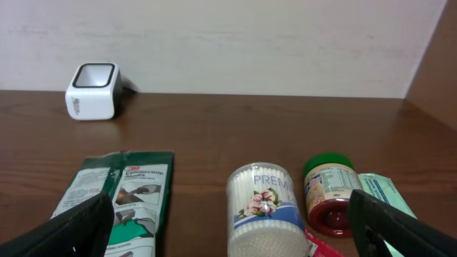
How far ahead of the fingertips is the green packet near (129, 174), measured along the gripper's pointing direction in centimeters?
approximately 19.1 cm
Sideways adjustment for the green packet near (129, 174) in centimeters?
13.5 cm left
